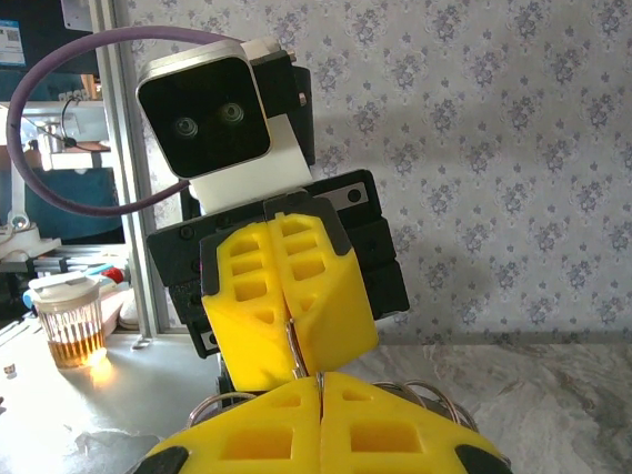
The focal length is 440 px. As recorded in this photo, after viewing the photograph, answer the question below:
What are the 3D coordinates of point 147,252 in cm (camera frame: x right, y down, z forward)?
(-28.4, 2.6, 72.9)

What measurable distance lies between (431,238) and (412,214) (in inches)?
1.99

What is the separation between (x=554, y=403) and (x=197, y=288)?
533mm

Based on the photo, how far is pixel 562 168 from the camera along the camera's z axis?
0.67 metres

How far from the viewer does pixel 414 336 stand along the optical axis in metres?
0.75

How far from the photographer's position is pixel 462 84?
0.64 meters

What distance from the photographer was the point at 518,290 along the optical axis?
72.3 cm

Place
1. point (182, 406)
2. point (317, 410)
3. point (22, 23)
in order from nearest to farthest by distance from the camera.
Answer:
point (317, 410), point (182, 406), point (22, 23)

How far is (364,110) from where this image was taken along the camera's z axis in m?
0.66

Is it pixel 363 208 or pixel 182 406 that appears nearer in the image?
pixel 363 208

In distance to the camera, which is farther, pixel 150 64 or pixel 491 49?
pixel 491 49

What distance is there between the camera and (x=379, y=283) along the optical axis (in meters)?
0.20

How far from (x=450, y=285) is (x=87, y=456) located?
56.4 centimetres

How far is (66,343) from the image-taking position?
647mm

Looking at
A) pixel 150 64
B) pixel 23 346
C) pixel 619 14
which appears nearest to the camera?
pixel 150 64

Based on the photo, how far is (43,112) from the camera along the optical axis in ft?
2.63

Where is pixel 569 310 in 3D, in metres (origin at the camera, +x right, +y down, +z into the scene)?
(0.428, 0.124, 0.728)

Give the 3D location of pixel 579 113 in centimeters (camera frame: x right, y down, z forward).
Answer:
(39.5, -18.5, 64.4)

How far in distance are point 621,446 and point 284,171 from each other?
0.51 metres

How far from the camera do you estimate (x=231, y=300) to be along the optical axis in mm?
131

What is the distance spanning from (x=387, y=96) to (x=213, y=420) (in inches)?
25.31

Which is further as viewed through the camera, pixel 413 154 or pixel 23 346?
pixel 23 346

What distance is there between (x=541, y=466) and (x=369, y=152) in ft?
1.51
